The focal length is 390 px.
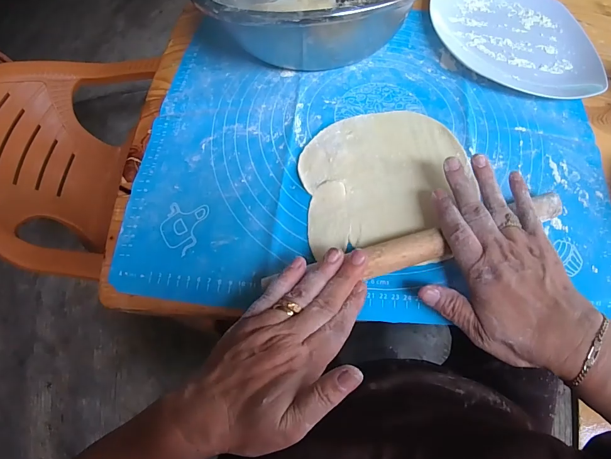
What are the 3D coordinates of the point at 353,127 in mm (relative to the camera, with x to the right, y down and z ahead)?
(47, -100, 368)

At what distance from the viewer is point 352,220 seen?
0.333 meters

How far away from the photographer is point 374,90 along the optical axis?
388 millimetres

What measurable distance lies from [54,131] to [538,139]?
995 mm

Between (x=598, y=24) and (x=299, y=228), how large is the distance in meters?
0.575

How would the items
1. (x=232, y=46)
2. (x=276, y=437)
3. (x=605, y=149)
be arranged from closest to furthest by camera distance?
(x=276, y=437)
(x=605, y=149)
(x=232, y=46)

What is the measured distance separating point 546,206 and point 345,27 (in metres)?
0.243

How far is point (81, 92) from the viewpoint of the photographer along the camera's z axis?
4.520 ft

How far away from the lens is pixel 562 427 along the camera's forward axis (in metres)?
0.469

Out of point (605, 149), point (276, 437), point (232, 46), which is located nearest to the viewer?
point (276, 437)

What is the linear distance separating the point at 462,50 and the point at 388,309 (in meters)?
0.306

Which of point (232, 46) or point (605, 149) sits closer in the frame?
point (605, 149)

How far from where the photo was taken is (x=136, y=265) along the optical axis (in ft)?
1.114

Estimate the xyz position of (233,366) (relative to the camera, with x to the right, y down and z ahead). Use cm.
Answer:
(-4.9, 9.0, 24.3)

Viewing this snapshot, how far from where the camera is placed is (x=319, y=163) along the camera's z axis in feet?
1.167

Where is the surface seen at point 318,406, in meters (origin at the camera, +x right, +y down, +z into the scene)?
(0.007, 0.107, 0.218)

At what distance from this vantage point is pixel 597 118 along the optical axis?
34.8 centimetres

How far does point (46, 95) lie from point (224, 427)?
3.062ft

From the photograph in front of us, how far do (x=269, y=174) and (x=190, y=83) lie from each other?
16.9cm

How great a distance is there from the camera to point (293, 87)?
40.0 centimetres

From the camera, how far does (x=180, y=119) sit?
0.398m

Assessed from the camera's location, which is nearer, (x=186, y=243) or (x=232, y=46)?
(x=186, y=243)

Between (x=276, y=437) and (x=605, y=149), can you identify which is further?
(x=605, y=149)
